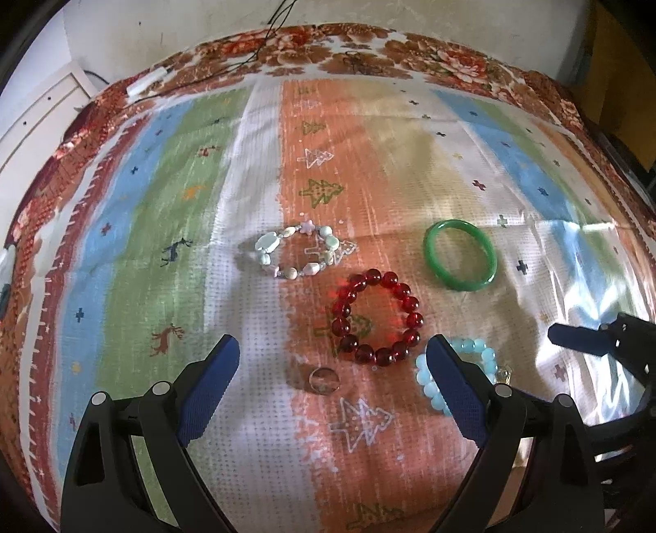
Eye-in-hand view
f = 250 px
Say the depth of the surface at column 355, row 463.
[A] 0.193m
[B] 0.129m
[B]

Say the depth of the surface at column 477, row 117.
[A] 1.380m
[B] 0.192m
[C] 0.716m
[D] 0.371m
[D]

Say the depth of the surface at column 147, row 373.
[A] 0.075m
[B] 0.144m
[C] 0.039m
[B]

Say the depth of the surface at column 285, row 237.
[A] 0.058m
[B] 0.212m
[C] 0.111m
[B]

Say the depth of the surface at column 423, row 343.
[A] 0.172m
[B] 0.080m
[A]

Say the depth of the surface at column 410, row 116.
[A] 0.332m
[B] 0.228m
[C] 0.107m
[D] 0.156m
[A]

